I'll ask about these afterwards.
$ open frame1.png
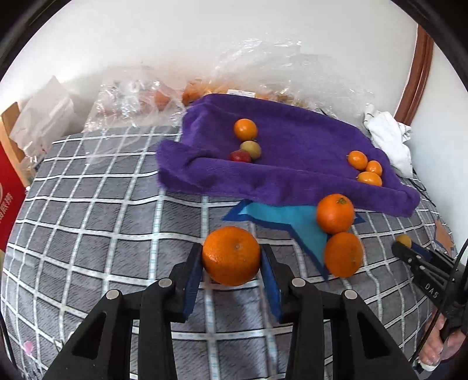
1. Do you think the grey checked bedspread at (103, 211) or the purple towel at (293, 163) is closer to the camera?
The grey checked bedspread.
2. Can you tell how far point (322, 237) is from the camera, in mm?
163 millimeters.
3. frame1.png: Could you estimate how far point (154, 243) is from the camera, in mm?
134 millimeters.
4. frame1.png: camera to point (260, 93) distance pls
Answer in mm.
325 millimeters.
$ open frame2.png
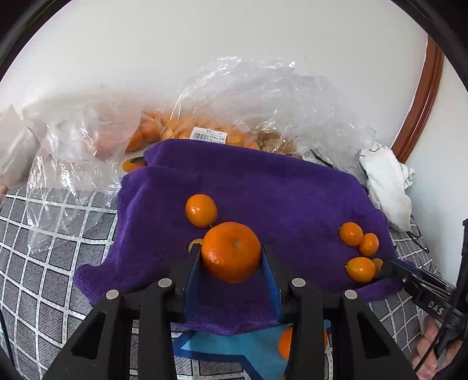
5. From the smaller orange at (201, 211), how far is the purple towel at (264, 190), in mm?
107 millimeters.
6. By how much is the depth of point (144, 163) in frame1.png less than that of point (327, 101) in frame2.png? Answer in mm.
102 millimeters.
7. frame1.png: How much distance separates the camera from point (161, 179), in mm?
165 millimeters.
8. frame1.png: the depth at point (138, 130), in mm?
227 millimeters.
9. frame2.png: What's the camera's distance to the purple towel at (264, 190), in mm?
242 millimeters.
